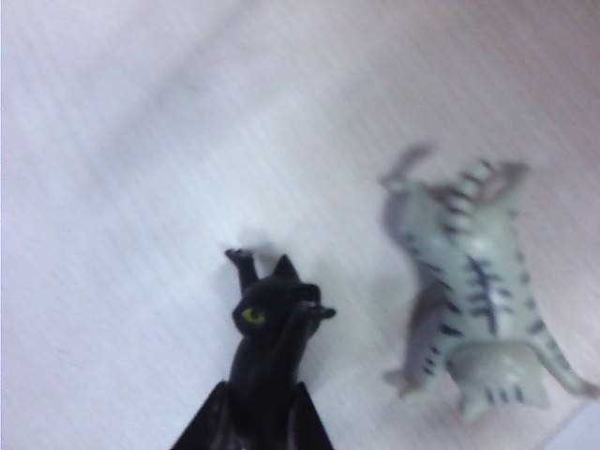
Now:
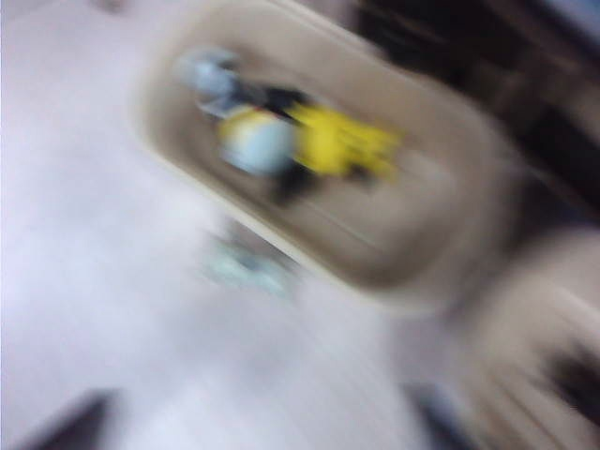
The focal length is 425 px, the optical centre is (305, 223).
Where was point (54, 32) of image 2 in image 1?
out of view
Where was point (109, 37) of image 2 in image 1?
out of view
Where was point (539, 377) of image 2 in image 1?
out of view
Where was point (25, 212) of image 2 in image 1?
out of view
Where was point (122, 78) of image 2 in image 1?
out of view
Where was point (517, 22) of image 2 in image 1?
out of view
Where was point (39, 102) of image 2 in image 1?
out of view
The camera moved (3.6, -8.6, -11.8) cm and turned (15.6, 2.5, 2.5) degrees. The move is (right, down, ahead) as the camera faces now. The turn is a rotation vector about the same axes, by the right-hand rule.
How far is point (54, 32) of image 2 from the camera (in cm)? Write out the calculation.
Same point in image 1: out of view, so can't triangulate
Depth by eye ~ 29.4 cm
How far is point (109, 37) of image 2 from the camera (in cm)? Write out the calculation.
Same point in image 1: out of view, so can't triangulate
Depth by eye ~ 28.8 cm
